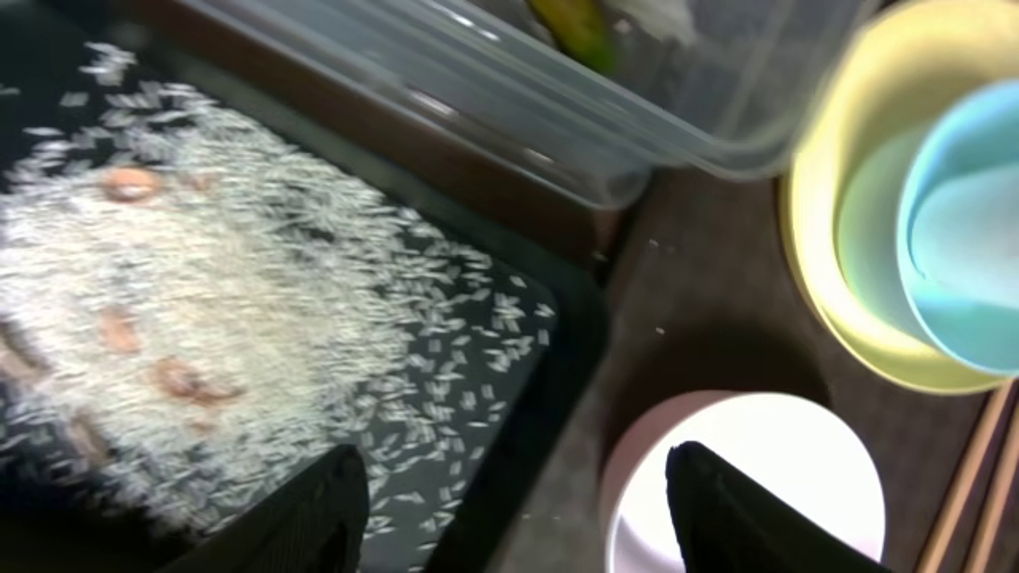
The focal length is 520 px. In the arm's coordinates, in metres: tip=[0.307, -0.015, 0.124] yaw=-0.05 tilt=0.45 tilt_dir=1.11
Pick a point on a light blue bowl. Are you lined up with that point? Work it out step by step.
Light blue bowl: at (972, 144)
Going straight down, the gripper lands at: (453, 351)
Offset right in the image ~ 0.227 m
Offset up in the image ~ 0.094 m
Image right, in the arm's axes = (cos(yaw), sin(yaw)) = (cos(-0.05), sin(-0.05)) = (0.999, -0.050)
Image up, in the arm's axes = (-sin(yaw), cos(yaw)) = (0.050, 0.999)
Move = offset right * image right + offset up * image up = 0.227 * (0.999, -0.050) + 0.094 * (0.050, 0.999) = (0.231, 0.083) m
New position = tip + move = (0.307, -0.015) + (0.231, 0.083) = (0.538, 0.068) m
Distance to move = sqrt(0.231**2 + 0.083**2) = 0.245 m
Lined up (within 0.02 m)? 0.245 >= 0.02, so no
